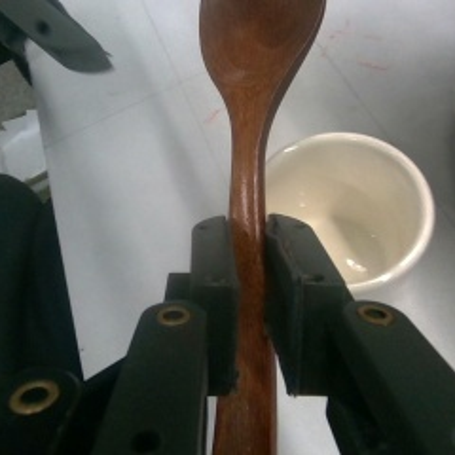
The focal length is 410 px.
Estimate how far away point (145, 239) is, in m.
0.240
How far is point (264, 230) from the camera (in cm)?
9.8
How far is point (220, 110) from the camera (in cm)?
26.5
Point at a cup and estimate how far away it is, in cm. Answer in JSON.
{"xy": [355, 211], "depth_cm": 19.3}
